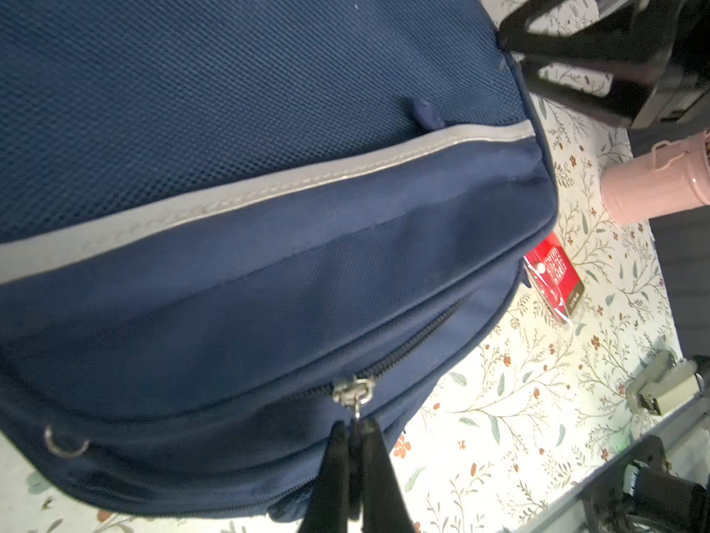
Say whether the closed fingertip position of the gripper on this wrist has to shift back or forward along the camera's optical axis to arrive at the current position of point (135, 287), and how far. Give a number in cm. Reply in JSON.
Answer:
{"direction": "back", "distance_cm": 2.6}

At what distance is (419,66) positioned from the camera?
0.128 m

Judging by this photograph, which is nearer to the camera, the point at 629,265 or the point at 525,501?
the point at 525,501

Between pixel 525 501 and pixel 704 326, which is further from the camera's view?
pixel 704 326

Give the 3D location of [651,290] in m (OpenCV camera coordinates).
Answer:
(0.495, 0.038, 0.502)

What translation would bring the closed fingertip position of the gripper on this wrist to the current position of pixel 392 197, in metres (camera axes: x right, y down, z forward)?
(0.015, -0.073, 0.011)

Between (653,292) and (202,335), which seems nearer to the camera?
(202,335)

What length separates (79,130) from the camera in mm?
69

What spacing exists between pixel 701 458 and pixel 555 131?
0.566 metres

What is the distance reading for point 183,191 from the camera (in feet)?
0.247

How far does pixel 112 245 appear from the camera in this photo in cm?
6.7

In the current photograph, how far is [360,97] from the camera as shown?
0.110 meters

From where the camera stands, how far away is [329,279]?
9.2cm

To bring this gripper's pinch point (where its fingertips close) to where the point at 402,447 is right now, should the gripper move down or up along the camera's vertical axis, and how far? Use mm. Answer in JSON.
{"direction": "down", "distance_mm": 93}

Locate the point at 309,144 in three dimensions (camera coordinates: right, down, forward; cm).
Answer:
(-1.4, -3.6, 9.5)

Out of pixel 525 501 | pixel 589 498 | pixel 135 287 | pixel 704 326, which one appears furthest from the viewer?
pixel 704 326

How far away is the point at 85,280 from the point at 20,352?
0.019m

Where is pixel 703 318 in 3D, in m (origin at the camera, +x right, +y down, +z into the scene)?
(0.619, 0.086, 0.534)

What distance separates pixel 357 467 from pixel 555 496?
38.3cm

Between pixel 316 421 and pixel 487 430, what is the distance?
276 mm

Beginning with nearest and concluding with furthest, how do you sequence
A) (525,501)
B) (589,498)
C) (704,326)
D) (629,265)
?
(525,501)
(589,498)
(629,265)
(704,326)

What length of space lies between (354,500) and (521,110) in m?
0.181

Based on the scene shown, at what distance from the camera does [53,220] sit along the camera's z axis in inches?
2.51

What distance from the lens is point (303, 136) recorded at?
0.095 metres

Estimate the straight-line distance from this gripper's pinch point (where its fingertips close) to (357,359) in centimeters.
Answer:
2.3

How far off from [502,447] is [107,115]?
1.240 ft

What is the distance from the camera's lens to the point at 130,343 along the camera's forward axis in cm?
7.0
